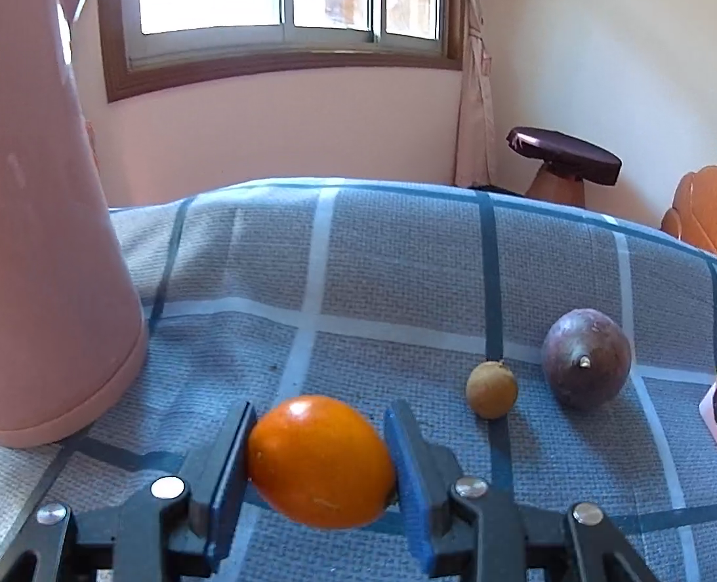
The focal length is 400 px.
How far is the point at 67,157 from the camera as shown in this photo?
5.43 inches

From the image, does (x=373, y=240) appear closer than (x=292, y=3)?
Yes

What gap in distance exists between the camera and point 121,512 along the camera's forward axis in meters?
0.059

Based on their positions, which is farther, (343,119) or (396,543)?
(343,119)

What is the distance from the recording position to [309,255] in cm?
23.6

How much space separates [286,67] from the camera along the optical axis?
107.6 centimetres

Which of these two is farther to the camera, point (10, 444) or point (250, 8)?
point (250, 8)

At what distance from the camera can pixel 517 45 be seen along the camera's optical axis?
6.313 feet

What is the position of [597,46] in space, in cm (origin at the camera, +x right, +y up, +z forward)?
(138.6, 138.0, 165.5)

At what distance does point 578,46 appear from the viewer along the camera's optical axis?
67.85 inches

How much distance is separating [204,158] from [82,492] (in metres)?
1.014

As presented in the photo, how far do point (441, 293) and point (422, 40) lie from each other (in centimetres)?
192.7

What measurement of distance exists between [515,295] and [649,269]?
118mm

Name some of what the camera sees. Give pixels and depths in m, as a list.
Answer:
- small tan longan (492,390): 0.180 m
- blue checked cloth (395,269): 0.233 m
- dark purple passion fruit (586,358): 0.167 m
- small orange fruit (320,461): 0.088 m

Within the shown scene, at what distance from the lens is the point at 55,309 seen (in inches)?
5.55

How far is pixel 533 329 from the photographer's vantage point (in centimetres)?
22.1

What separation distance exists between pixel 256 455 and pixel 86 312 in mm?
126

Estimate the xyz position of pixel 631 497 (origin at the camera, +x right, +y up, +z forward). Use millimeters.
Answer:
(136, -96, 142)
